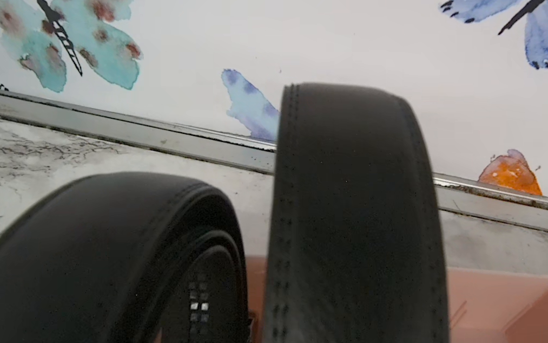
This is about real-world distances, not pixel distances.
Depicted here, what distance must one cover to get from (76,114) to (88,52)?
0.054 meters

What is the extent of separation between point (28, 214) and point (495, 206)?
311 mm

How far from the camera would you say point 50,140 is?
337 millimetres

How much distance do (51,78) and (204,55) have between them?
0.522 ft

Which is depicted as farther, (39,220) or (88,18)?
(88,18)

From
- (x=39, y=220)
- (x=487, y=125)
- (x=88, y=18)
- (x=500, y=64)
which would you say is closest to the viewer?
(x=39, y=220)

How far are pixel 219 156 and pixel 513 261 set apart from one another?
253mm

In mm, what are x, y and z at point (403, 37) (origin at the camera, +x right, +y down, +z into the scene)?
(92, -89, 243)

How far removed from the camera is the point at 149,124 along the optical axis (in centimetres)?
35.6

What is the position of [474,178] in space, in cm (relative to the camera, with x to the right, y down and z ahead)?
(17.9, 0.6, 29.9)

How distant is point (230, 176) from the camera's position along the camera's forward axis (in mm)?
314

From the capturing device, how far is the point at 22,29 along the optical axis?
345mm

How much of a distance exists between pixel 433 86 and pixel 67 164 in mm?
291

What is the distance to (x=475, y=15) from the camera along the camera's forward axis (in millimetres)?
217

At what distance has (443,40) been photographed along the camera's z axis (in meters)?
0.235

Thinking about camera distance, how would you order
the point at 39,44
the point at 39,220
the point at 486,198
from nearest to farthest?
the point at 39,220 → the point at 486,198 → the point at 39,44

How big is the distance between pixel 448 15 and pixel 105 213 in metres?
0.227

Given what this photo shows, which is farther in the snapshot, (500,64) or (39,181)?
(39,181)

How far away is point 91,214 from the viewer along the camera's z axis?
9.9 cm

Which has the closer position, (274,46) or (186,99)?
(274,46)

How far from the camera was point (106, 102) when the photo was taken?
37.4 cm

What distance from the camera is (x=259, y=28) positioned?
0.275 metres

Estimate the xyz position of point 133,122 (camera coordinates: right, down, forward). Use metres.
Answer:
(-0.124, -0.042, 0.359)
